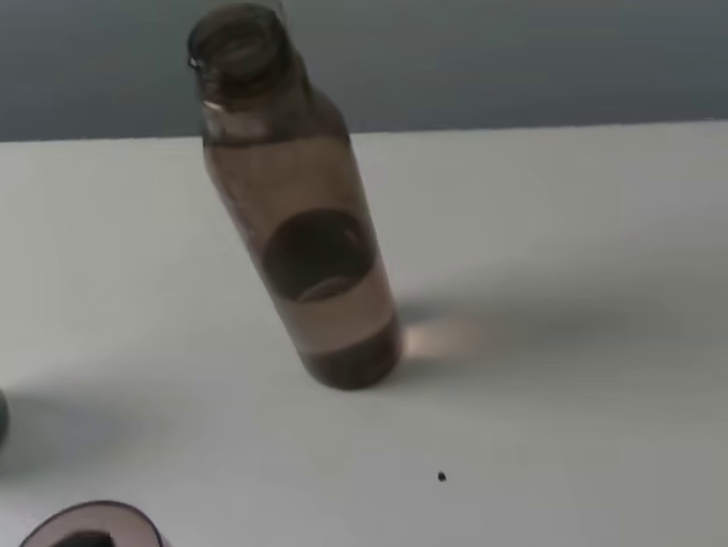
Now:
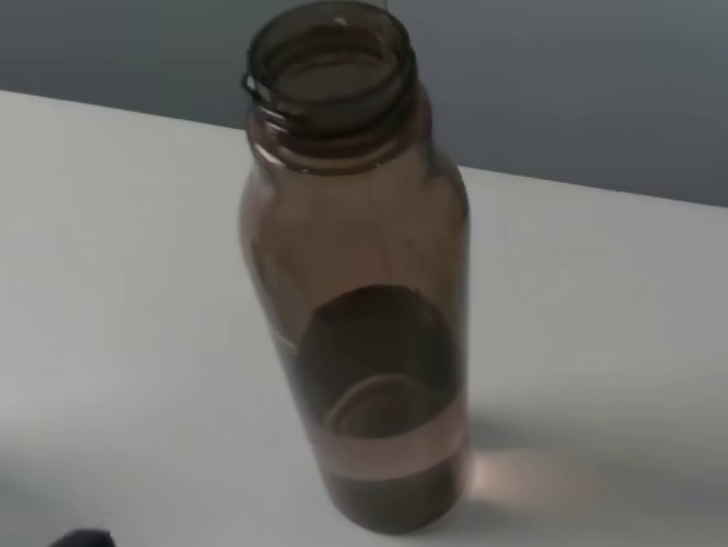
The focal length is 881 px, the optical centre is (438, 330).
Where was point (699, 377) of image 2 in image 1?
[566, 246]
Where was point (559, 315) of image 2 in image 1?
[458, 224]
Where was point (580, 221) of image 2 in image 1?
[467, 156]
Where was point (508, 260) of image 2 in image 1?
[415, 194]
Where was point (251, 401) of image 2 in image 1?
[238, 325]
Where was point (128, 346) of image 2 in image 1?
[139, 306]
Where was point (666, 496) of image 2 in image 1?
[549, 328]
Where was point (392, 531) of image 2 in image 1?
[356, 388]
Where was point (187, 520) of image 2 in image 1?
[207, 410]
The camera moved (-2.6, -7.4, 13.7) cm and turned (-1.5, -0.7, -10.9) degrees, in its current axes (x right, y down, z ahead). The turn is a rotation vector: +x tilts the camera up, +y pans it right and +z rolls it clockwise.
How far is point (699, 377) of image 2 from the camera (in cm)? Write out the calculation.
In image 1: (566, 246)
Lens distortion: small
Without the rotation = (566, 246) rotated by (1.5, 0.7, 10.9) degrees = (593, 250)
Parallax in y = 250 − 377 = -127 px
Pixels from centre = 250 − 330 = -80 px
Depth = (focal length × move down − pixels from centre × move ahead) / parallax = (881 × (-7.4) − (-80) × 13.7) / (-127) = (-6519.4 − (-1096)) / (-127) = -5423.4 / (-127) = 42.7 cm
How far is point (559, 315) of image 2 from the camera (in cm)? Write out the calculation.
In image 1: (458, 224)
Lens distortion: small
Without the rotation = (458, 224) rotated by (1.5, 0.7, 10.9) degrees = (491, 207)
Parallax in y = 207 − 315 = -108 px
Pixels from centre = 207 − 330 = -123 px
Depth = (focal length × move down − pixels from centre × move ahead) / parallax = (881 × (-7.4) − (-123) × 13.7) / (-108) = (-6519.4 − (-1685.1)) / (-108) = -4834.3 / (-108) = 44.8 cm
